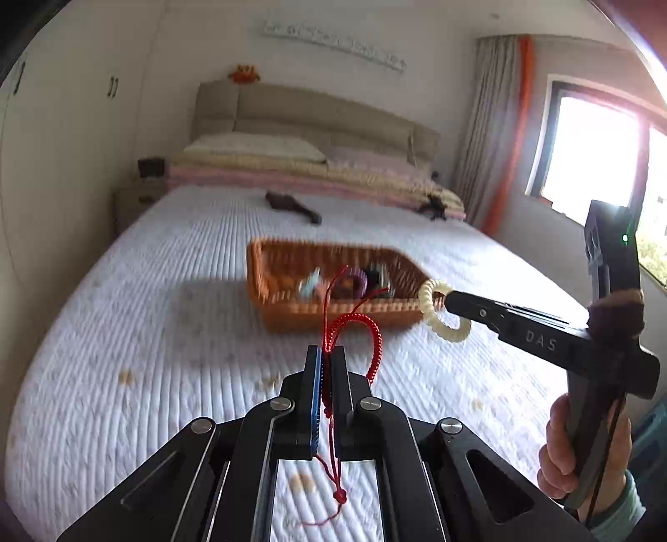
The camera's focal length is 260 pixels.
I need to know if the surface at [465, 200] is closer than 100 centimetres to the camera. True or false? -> False
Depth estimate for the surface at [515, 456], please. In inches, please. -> 7.7 inches
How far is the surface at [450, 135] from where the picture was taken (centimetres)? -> 191.6 centimetres
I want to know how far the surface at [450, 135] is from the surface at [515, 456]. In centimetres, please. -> 252.7 centimetres
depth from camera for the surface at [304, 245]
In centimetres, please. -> 42.9 centimetres
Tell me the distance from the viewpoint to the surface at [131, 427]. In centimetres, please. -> 15.7 centimetres
